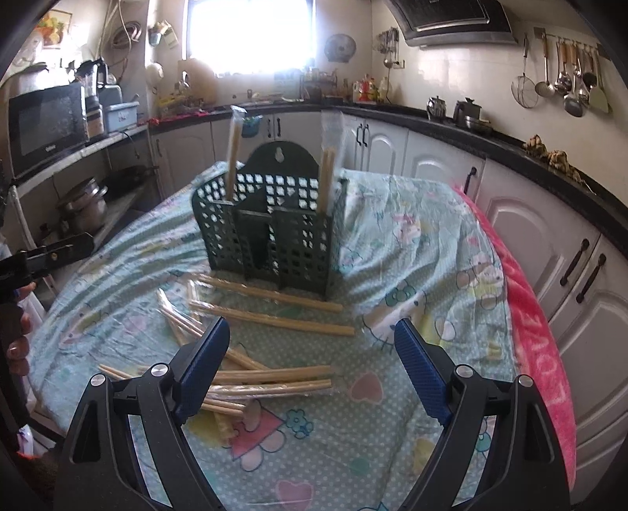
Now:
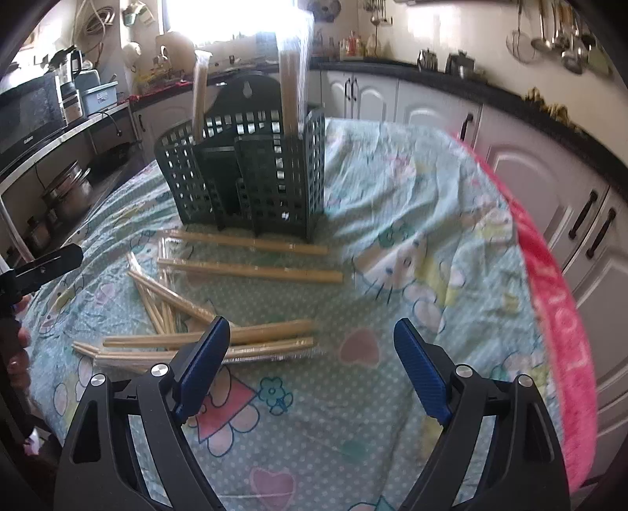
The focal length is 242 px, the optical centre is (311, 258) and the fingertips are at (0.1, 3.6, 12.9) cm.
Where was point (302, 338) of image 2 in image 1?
[321, 380]
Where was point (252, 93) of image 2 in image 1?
[283, 158]
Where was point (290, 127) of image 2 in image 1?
[322, 207]
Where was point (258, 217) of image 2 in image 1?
[283, 273]
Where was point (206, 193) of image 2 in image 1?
[238, 247]
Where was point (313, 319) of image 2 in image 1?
[330, 365]
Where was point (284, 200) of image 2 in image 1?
[309, 263]
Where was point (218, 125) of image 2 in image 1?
[249, 183]
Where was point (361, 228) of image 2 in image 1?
[370, 288]
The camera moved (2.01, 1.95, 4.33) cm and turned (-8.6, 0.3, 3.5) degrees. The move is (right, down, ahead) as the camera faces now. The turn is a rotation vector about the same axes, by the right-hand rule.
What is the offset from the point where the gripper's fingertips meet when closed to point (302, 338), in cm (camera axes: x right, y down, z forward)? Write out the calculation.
Match in image 1: (321, 380)
Lens distortion: too large to triangulate
Depth by eye ≈ 16.3 cm
Right of the camera ≈ -0.7 cm
Down from the camera ≈ 5.6 cm
From the fingertips = (right, down, depth) - fingertips = (-0.7, 5.6, 16.3) - (0.1, 3.6, 12.9) = (-0.8, 2.0, 3.4) cm
Between the fingers? no
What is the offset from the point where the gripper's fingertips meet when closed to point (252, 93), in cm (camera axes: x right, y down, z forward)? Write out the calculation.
Match in image 1: (283, 158)
Lens distortion: too large to triangulate
Depth by eye ≈ 20.8 cm
Right of the camera ≈ -6.4 cm
Down from the camera ≈ -17.6 cm
From the fingertips = (right, down, depth) - fingertips = (-6.4, -17.6, 20.8) - (0.1, 3.6, 12.9) = (-6.5, -21.2, 7.9) cm
Between the fingers? no
